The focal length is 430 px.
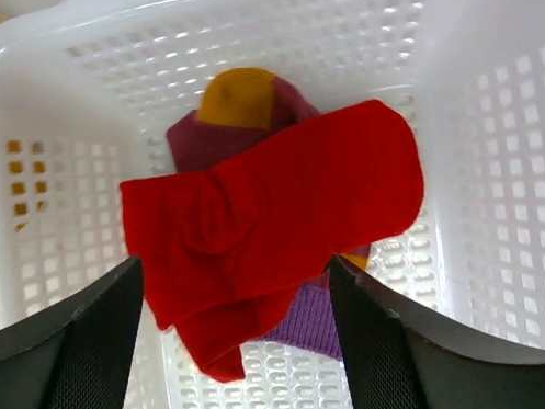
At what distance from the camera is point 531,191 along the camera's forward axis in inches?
7.67

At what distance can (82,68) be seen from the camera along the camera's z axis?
0.683 ft

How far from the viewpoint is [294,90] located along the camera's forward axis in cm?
22.4

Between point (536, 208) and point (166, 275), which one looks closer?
point (536, 208)

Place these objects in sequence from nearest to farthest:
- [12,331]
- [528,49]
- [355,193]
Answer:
[12,331]
[528,49]
[355,193]

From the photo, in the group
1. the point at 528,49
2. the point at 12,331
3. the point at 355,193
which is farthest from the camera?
the point at 355,193

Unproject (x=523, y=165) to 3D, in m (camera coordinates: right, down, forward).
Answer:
(0.110, -0.017, 0.196)

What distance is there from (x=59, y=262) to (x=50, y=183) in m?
0.043

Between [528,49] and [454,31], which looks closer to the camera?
[528,49]

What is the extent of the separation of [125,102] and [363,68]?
5.41 inches

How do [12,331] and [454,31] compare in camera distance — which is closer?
[12,331]

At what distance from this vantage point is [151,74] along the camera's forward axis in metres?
0.222

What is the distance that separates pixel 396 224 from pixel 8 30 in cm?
21.7

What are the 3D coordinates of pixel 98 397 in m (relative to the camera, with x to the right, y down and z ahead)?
(-0.041, 0.045, 0.097)

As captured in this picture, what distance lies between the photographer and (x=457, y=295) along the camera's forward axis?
258 millimetres

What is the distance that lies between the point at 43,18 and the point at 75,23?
0.051ft

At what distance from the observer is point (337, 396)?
0.271 meters

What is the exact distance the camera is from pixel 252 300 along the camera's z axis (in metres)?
0.223

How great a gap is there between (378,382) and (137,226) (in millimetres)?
156

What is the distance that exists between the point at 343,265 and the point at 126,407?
7.79 inches

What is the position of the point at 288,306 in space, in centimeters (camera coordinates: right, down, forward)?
(0.9, 5.6, 23.6)

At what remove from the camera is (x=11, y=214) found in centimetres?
19.7

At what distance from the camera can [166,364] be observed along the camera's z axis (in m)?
0.287
